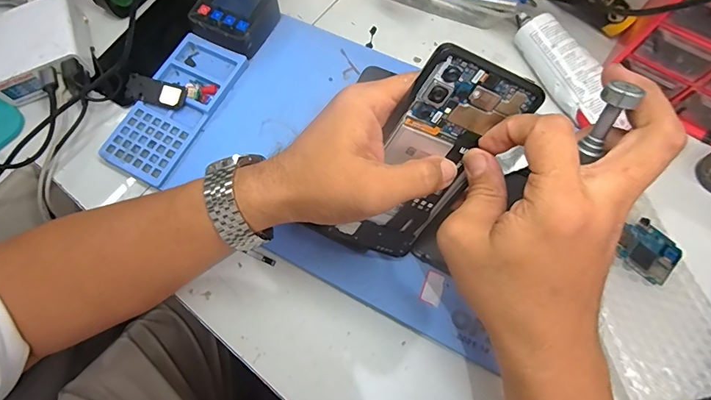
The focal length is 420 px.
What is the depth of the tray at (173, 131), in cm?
39.8
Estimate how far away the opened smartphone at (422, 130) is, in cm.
28.2
